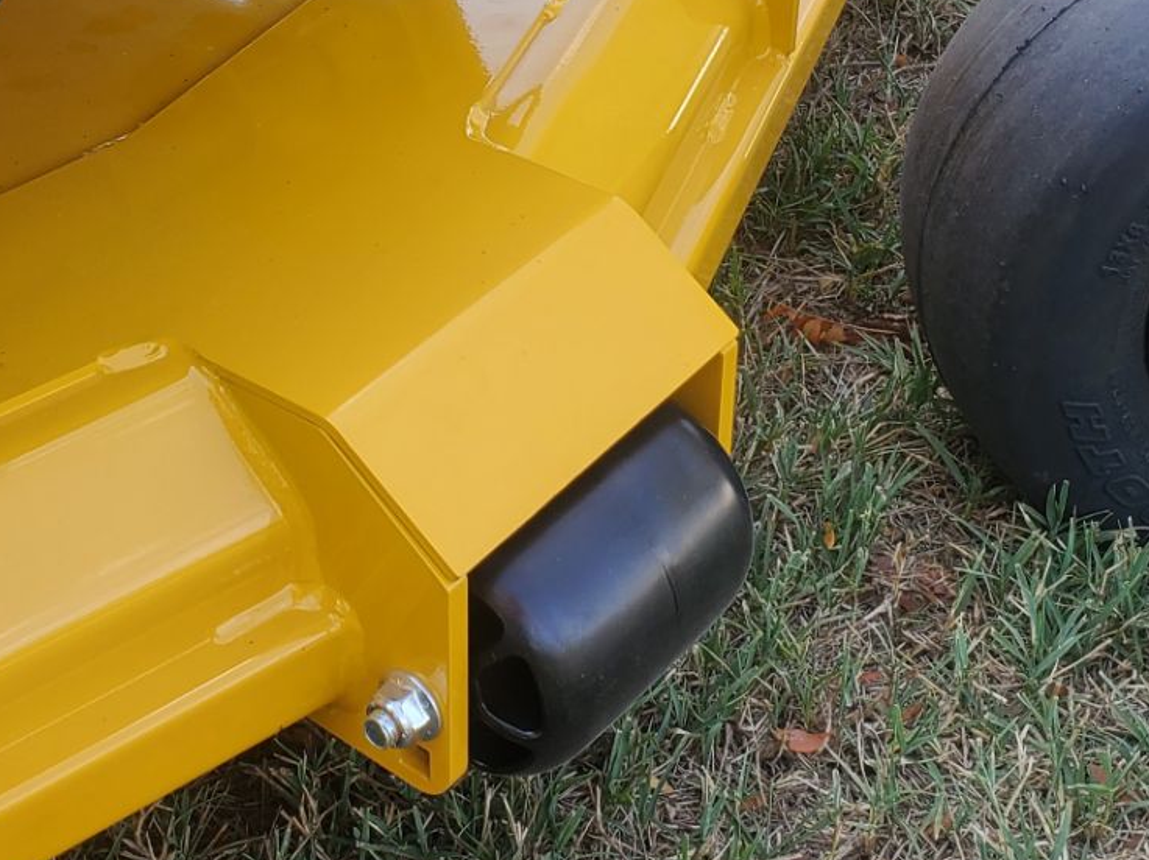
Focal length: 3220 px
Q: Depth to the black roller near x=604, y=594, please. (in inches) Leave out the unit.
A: 47.6
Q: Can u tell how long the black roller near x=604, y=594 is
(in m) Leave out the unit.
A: 0.150
